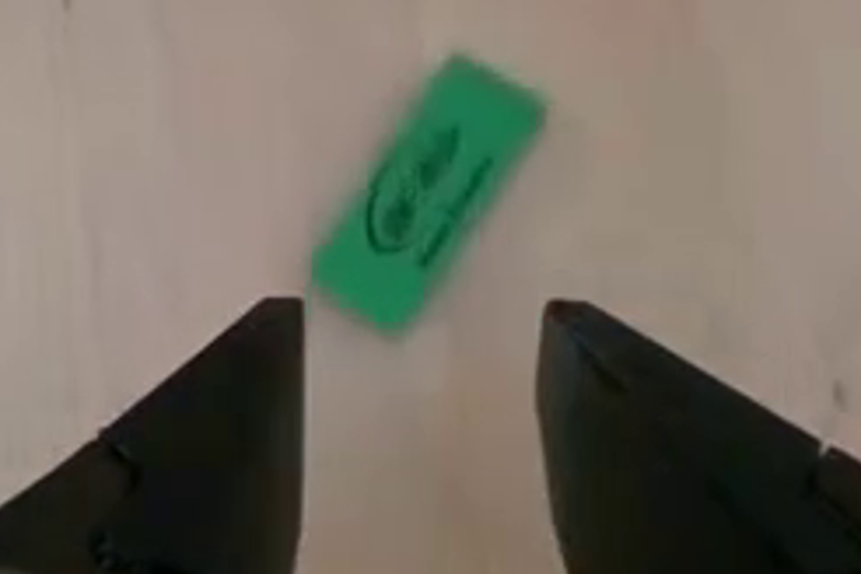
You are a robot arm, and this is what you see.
The span of the green eraser from edge to edge is 2.0 centimetres.
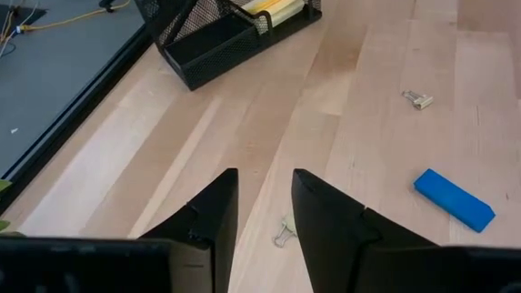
The span of the blue eraser from edge to edge is 2.1 centimetres.
